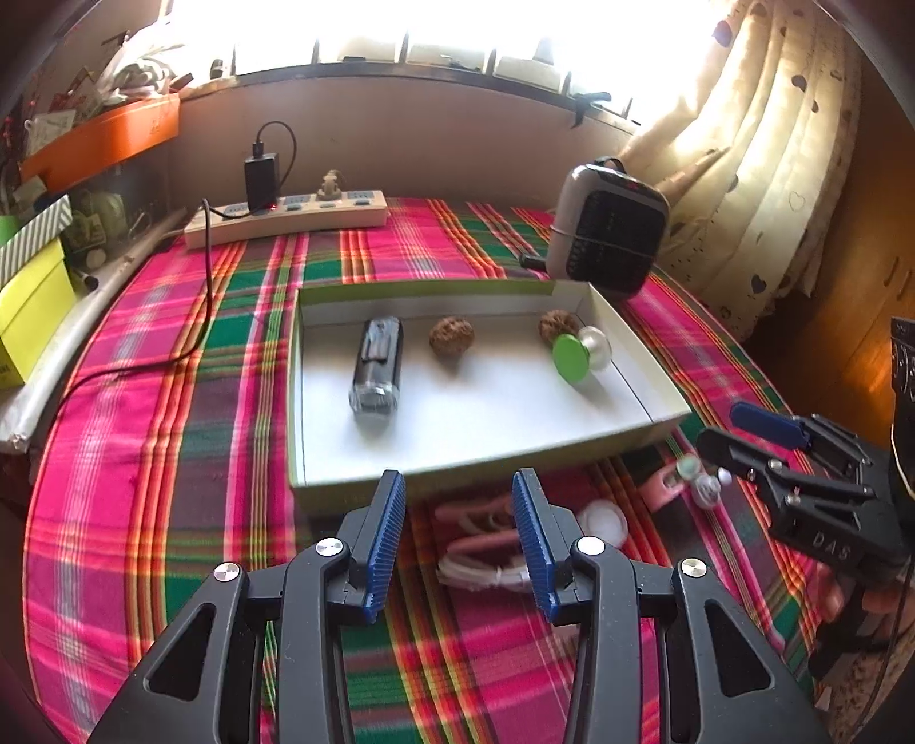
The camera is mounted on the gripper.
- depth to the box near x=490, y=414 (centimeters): 21.5
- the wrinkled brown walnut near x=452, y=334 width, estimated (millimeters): 30
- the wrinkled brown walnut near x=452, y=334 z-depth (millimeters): 227
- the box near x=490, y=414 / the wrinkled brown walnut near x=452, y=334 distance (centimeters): 5.7
